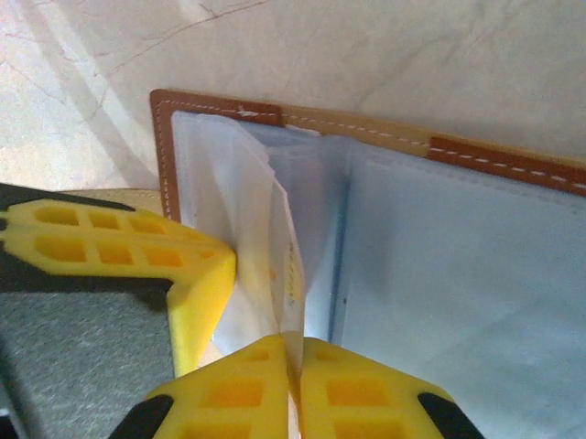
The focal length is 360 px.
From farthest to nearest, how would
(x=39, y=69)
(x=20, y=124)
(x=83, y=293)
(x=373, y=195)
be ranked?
(x=20, y=124)
(x=39, y=69)
(x=373, y=195)
(x=83, y=293)

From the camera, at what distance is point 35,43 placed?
0.562 feet

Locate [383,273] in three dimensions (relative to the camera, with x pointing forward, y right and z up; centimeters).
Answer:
(9.9, 2.6, -1.5)

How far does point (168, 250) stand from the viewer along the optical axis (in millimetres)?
100

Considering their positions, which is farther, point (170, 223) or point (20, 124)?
point (20, 124)

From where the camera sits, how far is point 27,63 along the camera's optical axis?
0.18 meters

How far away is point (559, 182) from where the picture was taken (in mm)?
70

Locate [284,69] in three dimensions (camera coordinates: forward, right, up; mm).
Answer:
(97, -1, 41)

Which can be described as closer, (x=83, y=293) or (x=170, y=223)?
(x=83, y=293)

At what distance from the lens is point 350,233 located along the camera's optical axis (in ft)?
0.33

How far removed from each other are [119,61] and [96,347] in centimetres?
11.0

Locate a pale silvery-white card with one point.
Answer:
(289, 266)

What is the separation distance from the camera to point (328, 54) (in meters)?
0.09

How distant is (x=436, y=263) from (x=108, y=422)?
0.09 meters

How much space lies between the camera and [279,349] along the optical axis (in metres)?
0.08

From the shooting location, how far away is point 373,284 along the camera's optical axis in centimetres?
10.2

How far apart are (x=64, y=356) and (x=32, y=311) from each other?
0.01 meters

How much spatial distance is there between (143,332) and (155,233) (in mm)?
32
